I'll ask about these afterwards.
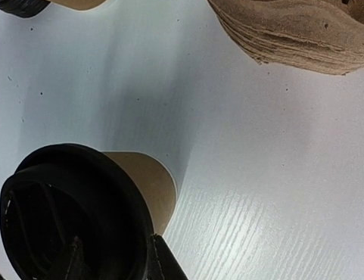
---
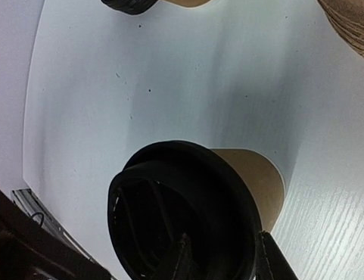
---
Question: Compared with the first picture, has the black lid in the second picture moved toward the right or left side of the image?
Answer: right

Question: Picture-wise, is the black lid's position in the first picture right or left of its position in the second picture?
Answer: left

